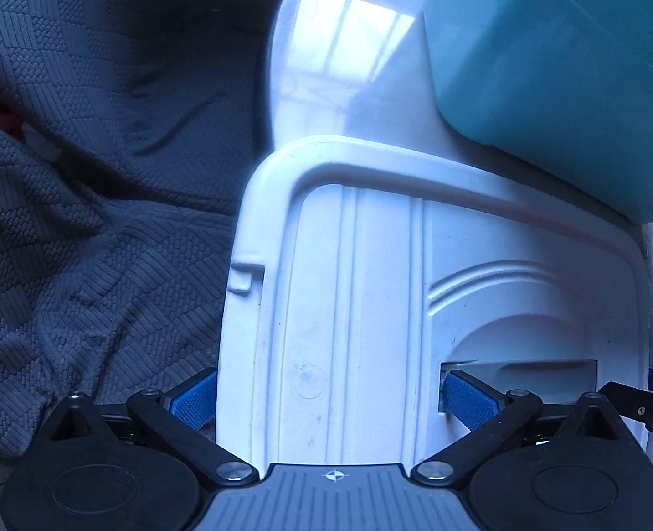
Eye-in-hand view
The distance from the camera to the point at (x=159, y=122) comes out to 474 millimetres.
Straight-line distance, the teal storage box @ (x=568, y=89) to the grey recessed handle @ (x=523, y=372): 162 millimetres.
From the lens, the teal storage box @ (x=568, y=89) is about 137 millimetres away.
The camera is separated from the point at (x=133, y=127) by 450 millimetres.
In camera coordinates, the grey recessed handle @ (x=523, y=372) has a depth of 160 millimetres.
